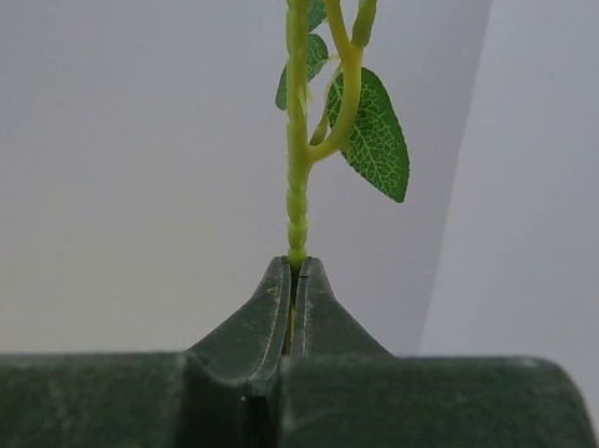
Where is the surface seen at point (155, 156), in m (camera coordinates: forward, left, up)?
(0.524, 0.154, 0.073)

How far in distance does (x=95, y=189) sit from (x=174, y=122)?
0.110 m

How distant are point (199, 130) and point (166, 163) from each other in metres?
0.051

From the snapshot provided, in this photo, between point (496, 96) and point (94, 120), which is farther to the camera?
point (496, 96)

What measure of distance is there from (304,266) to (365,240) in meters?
0.506

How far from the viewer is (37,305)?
54.5cm

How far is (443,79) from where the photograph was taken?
574 mm

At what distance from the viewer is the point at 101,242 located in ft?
1.772

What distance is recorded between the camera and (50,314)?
1.814 feet

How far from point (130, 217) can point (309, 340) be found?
19.40 inches

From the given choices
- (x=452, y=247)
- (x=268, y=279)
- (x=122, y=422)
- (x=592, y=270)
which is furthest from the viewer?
(x=452, y=247)

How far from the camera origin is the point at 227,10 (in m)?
0.489

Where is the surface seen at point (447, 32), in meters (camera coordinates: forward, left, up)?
(0.554, -0.173, 0.223)

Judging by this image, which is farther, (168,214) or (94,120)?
(168,214)

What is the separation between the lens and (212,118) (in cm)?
52.5

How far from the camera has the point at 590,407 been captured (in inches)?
17.50

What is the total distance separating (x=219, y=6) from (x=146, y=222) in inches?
9.53

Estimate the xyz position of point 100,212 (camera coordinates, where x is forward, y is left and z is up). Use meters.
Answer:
(0.530, 0.213, 0.013)

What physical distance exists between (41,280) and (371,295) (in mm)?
402

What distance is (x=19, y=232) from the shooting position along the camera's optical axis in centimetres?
51.3

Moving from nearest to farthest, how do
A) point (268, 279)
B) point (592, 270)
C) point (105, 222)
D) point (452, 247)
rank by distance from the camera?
point (268, 279), point (592, 270), point (105, 222), point (452, 247)

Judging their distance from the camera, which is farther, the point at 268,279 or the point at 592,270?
the point at 592,270

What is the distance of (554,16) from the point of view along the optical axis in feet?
1.551
